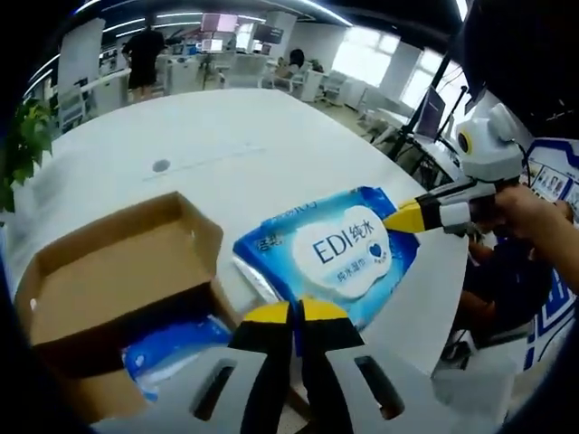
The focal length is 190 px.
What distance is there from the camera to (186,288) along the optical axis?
0.114 meters

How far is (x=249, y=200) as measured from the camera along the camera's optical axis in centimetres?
30.9

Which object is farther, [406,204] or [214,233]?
[406,204]

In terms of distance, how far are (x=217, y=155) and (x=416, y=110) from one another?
2.789 feet

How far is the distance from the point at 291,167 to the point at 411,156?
194.0cm

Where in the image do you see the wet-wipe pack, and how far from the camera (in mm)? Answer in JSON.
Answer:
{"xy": [330, 258], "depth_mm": 143}

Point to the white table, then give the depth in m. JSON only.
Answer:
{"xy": [244, 149], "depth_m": 0.406}

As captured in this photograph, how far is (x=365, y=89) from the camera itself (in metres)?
3.730

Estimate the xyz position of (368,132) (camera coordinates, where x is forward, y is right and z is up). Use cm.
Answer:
(218.4, 93.3, 107.2)

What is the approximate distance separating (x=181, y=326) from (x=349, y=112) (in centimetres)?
487.7

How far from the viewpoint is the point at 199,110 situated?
509 millimetres

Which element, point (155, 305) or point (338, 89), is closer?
point (155, 305)

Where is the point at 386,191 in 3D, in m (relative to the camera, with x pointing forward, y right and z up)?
(0.461, 0.237, 0.064)

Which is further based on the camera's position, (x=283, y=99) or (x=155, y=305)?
(x=283, y=99)

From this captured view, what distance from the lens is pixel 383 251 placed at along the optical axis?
0.168 meters

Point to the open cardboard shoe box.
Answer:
(118, 271)

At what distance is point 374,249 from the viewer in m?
0.166

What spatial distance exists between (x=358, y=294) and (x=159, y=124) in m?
0.619

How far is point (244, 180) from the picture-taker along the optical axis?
1.109 feet

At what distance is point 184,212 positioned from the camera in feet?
0.687
